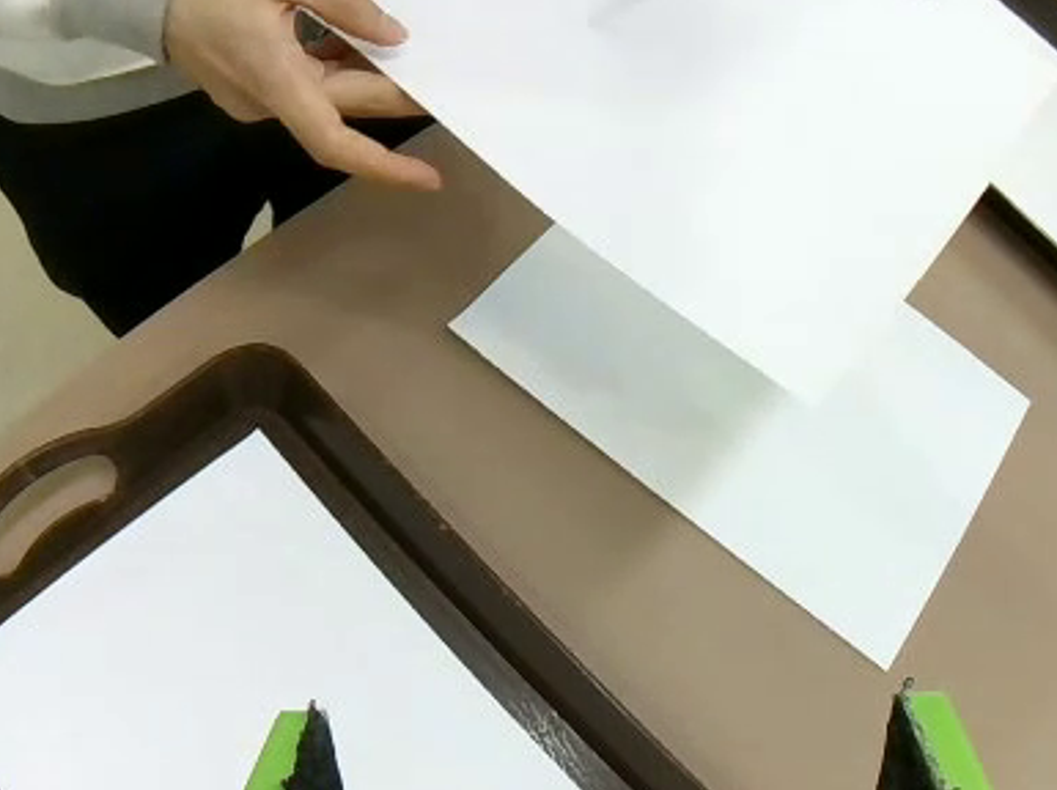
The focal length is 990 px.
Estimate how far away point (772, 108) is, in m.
0.405
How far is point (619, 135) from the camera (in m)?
0.398
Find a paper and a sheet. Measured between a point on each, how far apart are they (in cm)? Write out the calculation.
Paper: at (846, 495), depth ≈ 53.5 cm
Sheet: at (737, 111), depth ≈ 40.4 cm
Difference across the image ≈ 19.0 cm
Depth difference = 53.5 - 40.4 = 13.1 cm
Straight-line distance = √(difference across the image² + depth difference²) = √(19.0² + 13.1²) = 23.1 cm
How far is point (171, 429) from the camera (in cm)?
46.1
